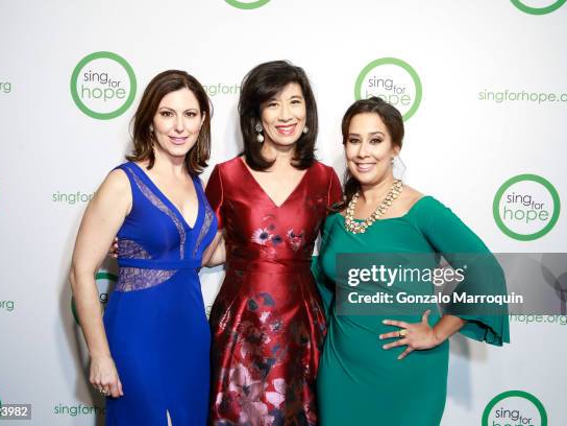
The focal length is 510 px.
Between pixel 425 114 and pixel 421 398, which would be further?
pixel 425 114

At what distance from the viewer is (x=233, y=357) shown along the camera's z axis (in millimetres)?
1860

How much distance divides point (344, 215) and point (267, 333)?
508mm

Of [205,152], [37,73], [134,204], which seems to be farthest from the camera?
[37,73]

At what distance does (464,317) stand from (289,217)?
695mm

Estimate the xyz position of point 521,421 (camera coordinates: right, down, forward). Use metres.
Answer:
(1.12, 0.98, 2.43)

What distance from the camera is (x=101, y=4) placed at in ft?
7.45

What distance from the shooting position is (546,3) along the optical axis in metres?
2.31

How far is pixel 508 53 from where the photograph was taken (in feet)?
7.61

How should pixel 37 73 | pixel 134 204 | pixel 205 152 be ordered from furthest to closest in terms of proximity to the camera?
pixel 37 73 > pixel 205 152 > pixel 134 204

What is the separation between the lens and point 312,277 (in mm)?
2017

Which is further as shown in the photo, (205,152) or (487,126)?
(487,126)

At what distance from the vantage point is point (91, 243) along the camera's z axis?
1585 mm

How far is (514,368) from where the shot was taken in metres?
2.41

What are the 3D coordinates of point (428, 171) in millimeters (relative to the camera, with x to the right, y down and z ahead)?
(657, -186, 2331)

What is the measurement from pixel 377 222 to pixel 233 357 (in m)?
0.71

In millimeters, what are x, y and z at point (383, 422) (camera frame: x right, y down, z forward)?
(329, 691, 1706)

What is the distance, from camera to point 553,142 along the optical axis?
7.71ft

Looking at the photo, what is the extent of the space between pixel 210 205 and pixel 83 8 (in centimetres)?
111

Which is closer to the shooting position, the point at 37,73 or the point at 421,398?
the point at 421,398

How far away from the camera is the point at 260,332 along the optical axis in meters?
1.86

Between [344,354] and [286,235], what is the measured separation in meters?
0.47

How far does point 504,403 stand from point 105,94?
2327 mm
